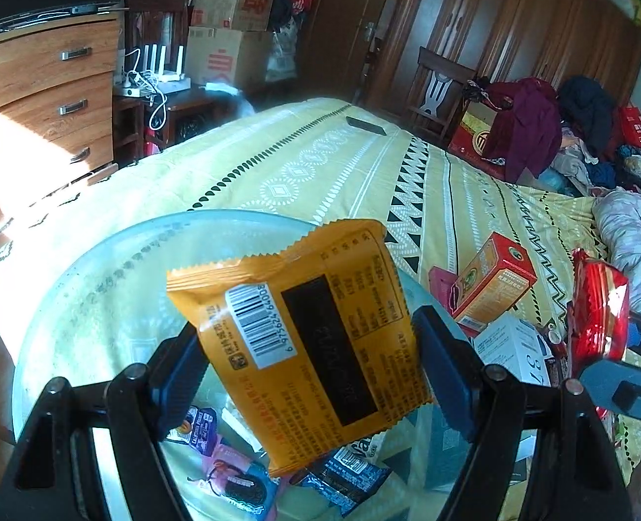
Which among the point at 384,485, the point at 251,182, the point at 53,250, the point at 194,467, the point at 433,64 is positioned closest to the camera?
the point at 194,467

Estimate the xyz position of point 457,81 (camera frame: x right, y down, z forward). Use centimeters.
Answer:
(92.0, -114.9, 158.4)

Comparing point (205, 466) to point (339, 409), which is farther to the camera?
point (205, 466)

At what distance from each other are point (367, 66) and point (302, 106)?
59.14 inches

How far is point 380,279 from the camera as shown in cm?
9.9

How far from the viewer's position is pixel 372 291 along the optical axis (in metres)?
0.098

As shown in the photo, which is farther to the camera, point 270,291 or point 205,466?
point 205,466

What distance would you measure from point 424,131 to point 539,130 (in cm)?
80.5

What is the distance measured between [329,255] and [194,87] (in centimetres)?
154.5

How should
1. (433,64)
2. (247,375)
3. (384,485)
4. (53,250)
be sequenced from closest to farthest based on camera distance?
(247,375)
(384,485)
(53,250)
(433,64)

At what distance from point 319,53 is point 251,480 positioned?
9.046ft

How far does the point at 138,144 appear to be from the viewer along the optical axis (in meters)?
1.110

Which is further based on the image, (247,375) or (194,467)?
(194,467)

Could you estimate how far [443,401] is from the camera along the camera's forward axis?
0.263 feet

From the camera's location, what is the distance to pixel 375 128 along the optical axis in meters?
1.075

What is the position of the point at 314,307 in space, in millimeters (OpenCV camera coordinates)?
(-2, 15, 95)

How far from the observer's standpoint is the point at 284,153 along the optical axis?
0.676 meters

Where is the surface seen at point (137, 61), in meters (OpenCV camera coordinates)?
(-0.804, -0.860, 0.930)

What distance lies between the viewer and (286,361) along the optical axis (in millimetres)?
93

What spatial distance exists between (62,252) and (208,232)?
8.69 inches

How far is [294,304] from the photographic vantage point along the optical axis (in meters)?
0.094

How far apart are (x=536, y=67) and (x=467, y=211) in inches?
65.72

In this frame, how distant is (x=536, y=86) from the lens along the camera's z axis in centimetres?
125.4
